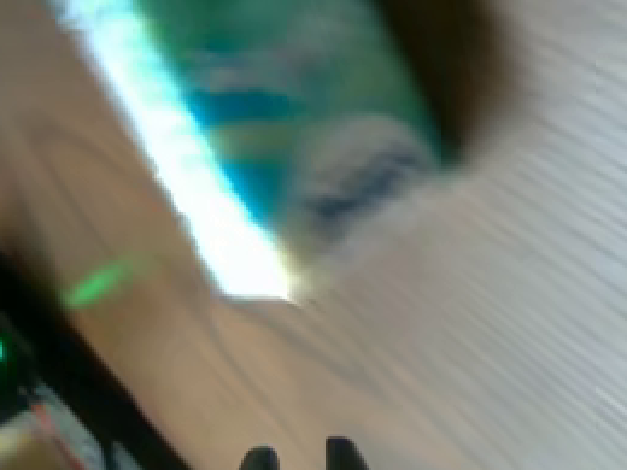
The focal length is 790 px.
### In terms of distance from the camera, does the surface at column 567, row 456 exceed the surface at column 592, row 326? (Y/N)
Y

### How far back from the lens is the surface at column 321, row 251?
roughly 15.0 cm

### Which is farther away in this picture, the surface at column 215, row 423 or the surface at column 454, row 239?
the surface at column 215, row 423

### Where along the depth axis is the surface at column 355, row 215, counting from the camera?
roughly 15.4 cm

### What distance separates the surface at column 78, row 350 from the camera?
roughly 47.9 cm

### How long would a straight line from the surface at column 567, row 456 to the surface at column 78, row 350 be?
roughly 35.3 cm

